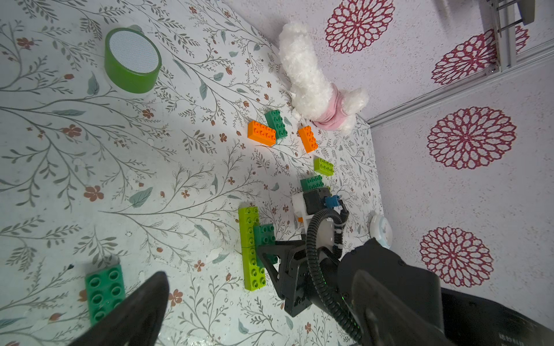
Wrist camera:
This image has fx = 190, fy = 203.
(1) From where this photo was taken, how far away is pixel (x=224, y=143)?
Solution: Around 14.5 inches.
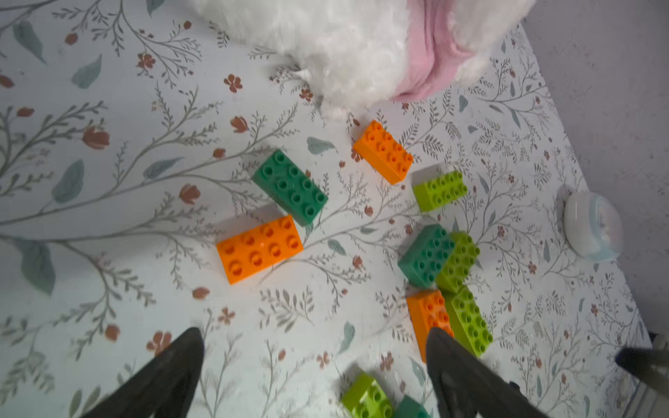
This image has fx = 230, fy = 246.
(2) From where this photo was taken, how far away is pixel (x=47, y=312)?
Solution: Around 5.9 inches.
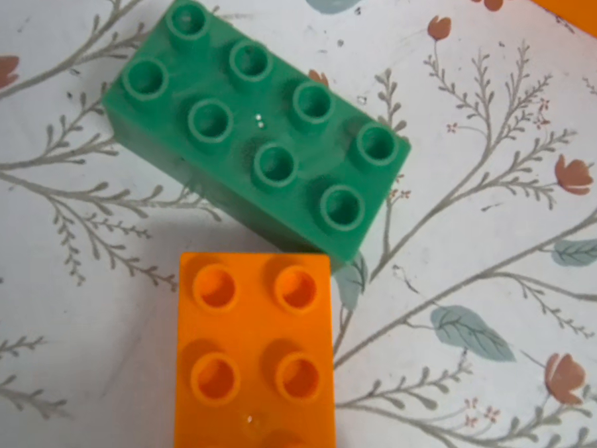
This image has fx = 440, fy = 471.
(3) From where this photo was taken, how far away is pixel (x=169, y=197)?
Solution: Around 4.3 inches.
